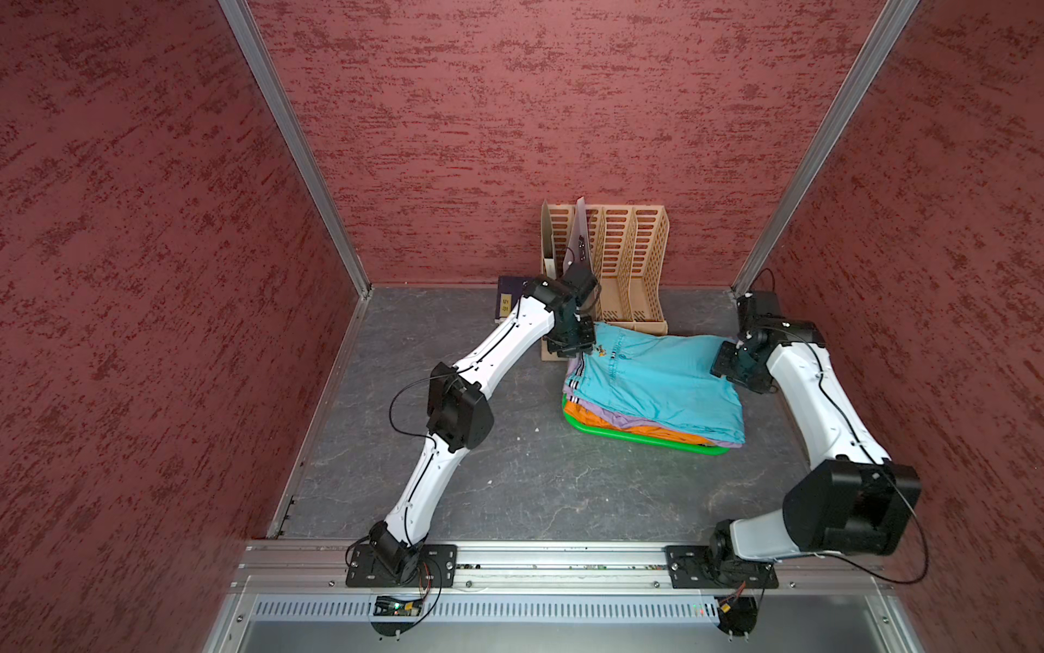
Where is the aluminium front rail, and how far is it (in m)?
(831, 597), 0.785 m
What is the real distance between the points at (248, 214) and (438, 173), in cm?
41.3
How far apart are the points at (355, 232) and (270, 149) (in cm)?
30.4
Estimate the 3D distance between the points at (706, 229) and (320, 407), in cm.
115.0
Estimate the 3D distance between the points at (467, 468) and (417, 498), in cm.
25.2
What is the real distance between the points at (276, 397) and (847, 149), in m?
1.354
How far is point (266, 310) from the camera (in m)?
0.823
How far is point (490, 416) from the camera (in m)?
0.615
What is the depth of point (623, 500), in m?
0.839
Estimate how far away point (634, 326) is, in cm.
102.1
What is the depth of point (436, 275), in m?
1.238
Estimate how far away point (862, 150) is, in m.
0.813
